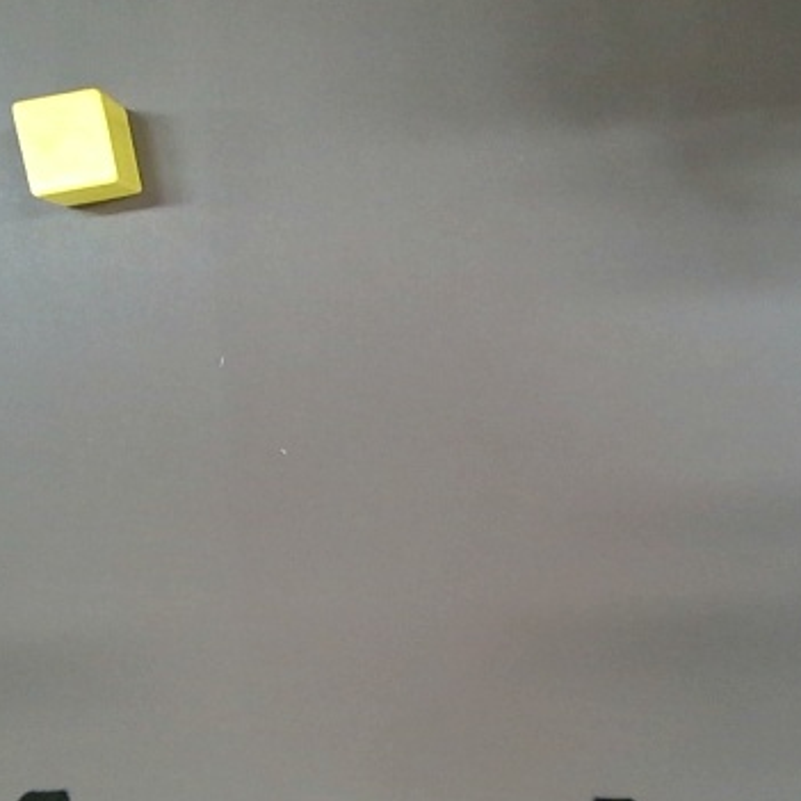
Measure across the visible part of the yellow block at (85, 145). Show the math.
True size ≈ 6.0 cm
Opposite edges: (24, 158), (131, 136)
Apparent size = √((131 - 24)² + (158 - 136)²) = 109 px
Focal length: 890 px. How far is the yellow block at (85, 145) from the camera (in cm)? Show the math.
Depth = focal length × true size / apparent size = 890 × 6.0 / 109 = 49.0 cm
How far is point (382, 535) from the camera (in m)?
0.57
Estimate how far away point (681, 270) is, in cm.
53.3
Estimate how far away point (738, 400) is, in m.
0.55
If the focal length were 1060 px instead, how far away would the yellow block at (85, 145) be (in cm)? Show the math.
Depth = focal length × true size / apparent size = 1060 × 6.0 / 109 = 58.3 cm
